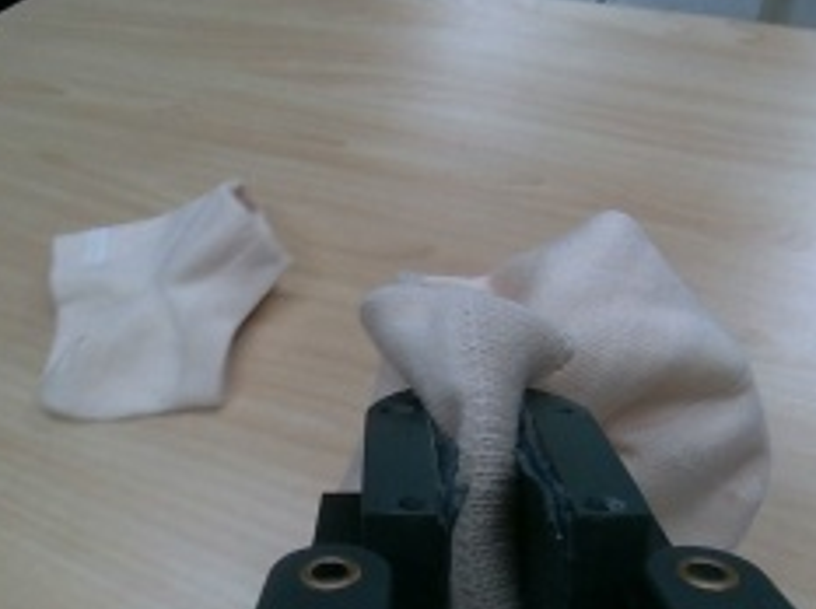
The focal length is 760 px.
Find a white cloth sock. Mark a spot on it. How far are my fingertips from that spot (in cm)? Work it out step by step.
Where the fingertips would meet: pixel (472, 456), depth ≈ 11.2 cm
White cloth sock: pixel (162, 281), depth ≈ 27.8 cm
Ahead = object depth - fingertip depth = 27.8 - 11.2 = 16.6 cm
Right of the fingertips ≈ -10.0 cm
Down from the fingertips ≈ -5.4 cm
Total distance = √(ahead² + right² + down²) = √(16.6² + (-10.0)² + (-5.4)²) = 20.1 cm
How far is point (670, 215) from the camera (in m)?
0.31
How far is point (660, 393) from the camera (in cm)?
13.0
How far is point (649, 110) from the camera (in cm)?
36.2
